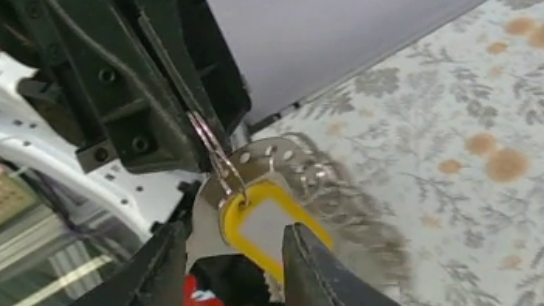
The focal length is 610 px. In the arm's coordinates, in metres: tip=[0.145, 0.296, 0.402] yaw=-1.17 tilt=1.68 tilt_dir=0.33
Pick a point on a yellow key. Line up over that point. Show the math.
Yellow key: at (258, 216)
Spot straight below the gripper: below the picture
Offset right in the picture ~ -0.002 m
Offset up in the picture ~ 0.018 m
Picture right, in the arm's axes = (cos(yaw), sin(yaw)) = (cos(-1.17), sin(-1.17)) = (0.390, -0.921)
Picture up, in the arm's axes = (-sin(yaw), cos(yaw)) = (0.921, 0.390)
Move = offset right * picture right + offset up * picture up = -0.002 * (0.390, -0.921) + 0.018 * (0.921, 0.390) = (0.016, 0.009) m
Goal = tip + move = (0.145, 0.296) + (0.016, 0.009) = (0.161, 0.305) m
Distance to move = sqrt(0.016**2 + 0.009**2) = 0.018 m
Lined up before the move (within 0.02 m)? 0.018 < 0.02, so yes
